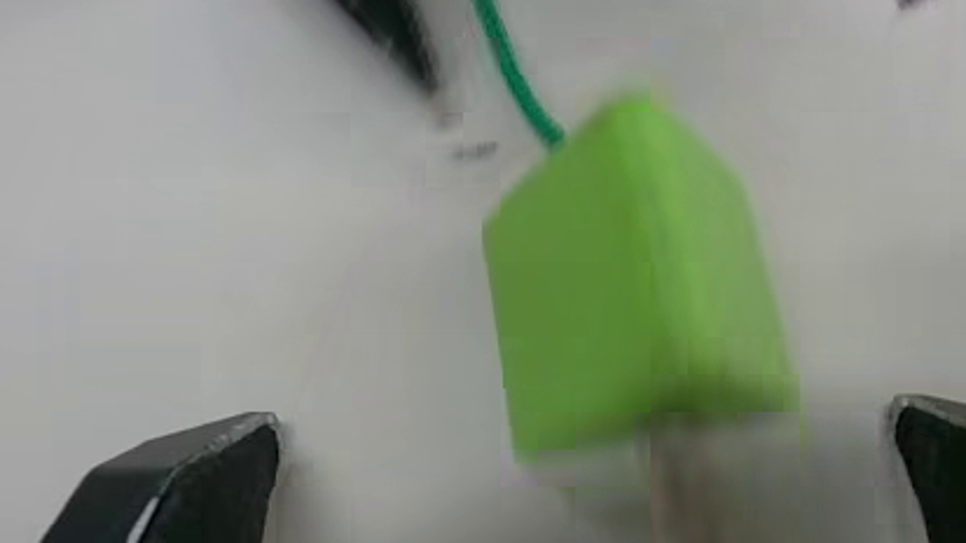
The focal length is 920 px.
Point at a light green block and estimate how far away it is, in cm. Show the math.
Position in the image: (632, 298)
Endpoints: (599, 112), (656, 418)
Span in pixels = √((656 − 599)² + (418 − 112)²) = 311 px
Actual span ≈ 3.1 cm
Depth = focal length × actual span / span in pixels = 920 × 3.1 / 311 = 9.2 cm
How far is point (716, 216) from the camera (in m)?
0.094
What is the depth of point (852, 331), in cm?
10.4
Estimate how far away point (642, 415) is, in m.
0.084
